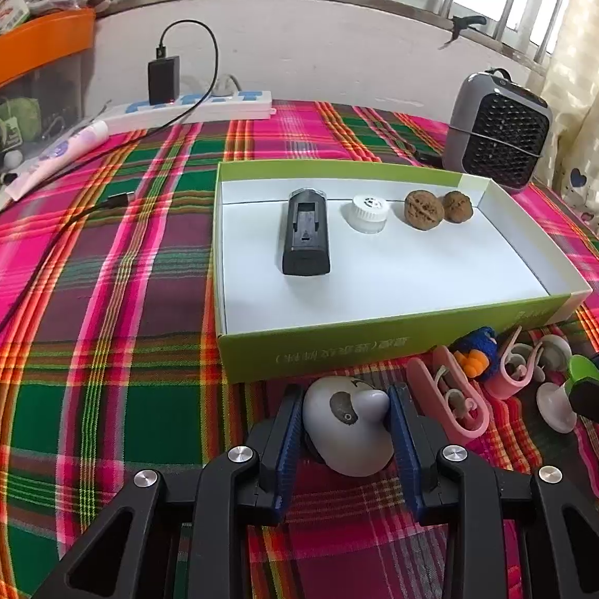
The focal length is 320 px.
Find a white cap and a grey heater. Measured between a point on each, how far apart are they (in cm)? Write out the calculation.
White cap: pixel (367, 214), depth ≈ 20.9 cm
Grey heater: pixel (509, 120), depth ≈ 25.9 cm
Offset in the image plane ≈ 20.5 cm
Depth offset = 25.9 − 20.9 = 5.0 cm
Total distance = √(offset in the image plane² + depth offset²) = √(20.5² + 5.0²) = 21.1 cm
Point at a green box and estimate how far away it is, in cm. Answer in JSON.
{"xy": [448, 265], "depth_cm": 21.7}
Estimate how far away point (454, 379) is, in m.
0.14
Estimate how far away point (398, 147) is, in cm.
36.6
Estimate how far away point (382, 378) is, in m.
0.15
